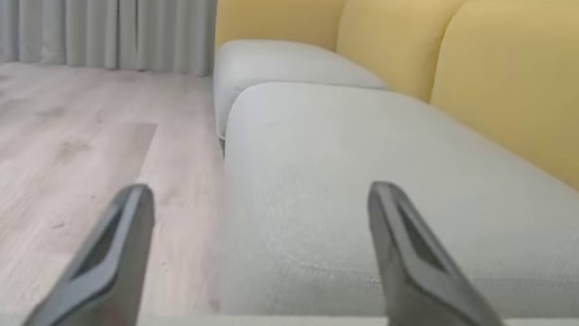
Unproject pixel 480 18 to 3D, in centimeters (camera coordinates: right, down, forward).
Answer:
(49.5, -37.7, 144.9)

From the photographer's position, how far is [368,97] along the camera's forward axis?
4.703 ft

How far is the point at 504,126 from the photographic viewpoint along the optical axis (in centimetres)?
125.6

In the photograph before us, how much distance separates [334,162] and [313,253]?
26.9 cm

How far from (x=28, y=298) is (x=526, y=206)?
88.9 cm

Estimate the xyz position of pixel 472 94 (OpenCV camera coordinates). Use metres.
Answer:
(0.464, -0.174, 1.421)

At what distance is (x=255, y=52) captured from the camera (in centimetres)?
224.4

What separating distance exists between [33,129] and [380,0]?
1458 millimetres

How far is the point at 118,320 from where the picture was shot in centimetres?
8.0

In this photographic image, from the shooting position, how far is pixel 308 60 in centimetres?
215.5

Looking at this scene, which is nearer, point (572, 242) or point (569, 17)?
point (572, 242)

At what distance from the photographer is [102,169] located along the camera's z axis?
1.739m

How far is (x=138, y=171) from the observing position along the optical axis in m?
1.750

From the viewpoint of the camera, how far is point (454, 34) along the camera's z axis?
1.567 metres

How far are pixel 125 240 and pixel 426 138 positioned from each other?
101.2cm

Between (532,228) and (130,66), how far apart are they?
321.7 centimetres

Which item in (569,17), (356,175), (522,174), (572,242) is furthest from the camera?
(569,17)

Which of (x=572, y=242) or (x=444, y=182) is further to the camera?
(x=444, y=182)

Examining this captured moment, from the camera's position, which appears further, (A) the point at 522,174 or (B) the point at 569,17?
(B) the point at 569,17

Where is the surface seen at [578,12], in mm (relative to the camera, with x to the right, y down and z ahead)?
(564, -295, 1094)

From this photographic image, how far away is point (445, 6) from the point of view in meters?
1.688

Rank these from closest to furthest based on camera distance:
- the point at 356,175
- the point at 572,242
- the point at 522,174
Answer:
the point at 572,242 < the point at 356,175 < the point at 522,174

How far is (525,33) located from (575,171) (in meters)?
0.372
